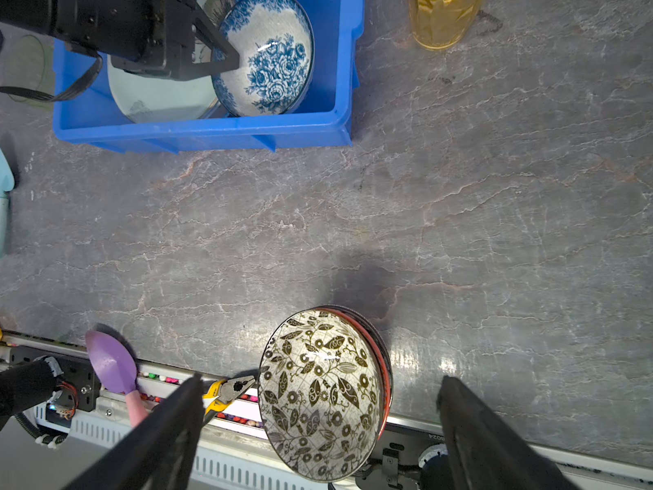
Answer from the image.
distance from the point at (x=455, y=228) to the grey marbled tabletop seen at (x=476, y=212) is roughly 2.6cm
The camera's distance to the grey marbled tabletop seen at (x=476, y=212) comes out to 29.7cm.
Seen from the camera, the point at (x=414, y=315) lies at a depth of 31.3cm.
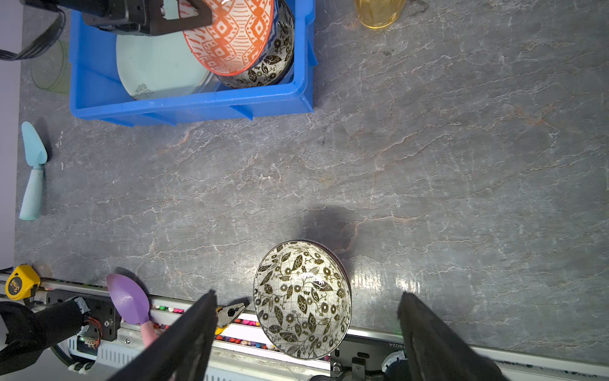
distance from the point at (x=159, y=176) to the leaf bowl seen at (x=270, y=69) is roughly 29.2cm
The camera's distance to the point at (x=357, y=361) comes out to 28.2cm.
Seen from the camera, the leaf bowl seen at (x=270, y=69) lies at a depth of 25.6cm.
